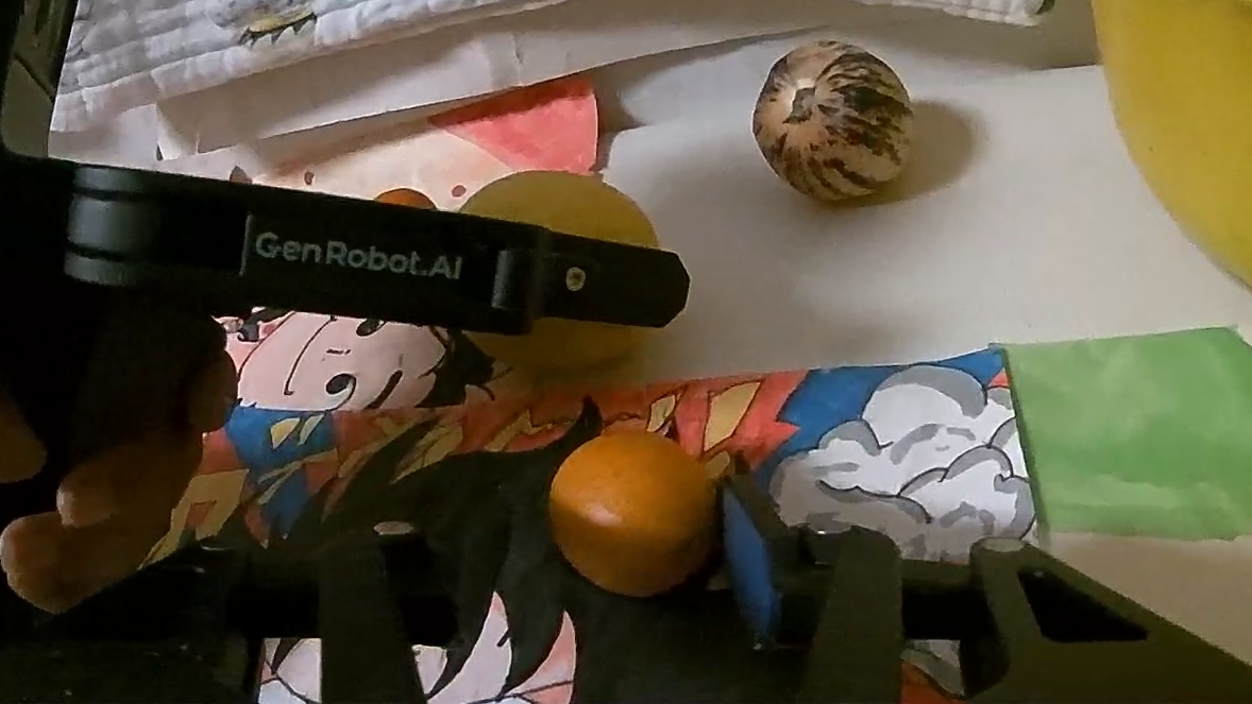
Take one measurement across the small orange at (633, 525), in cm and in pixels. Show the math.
Real size ≈ 3.3 cm
Edges: (633, 432), (633, 596)
Size in pixels = 596 - 432 = 164 px
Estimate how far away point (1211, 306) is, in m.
0.164
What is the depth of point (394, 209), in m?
0.126
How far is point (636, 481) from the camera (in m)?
0.149
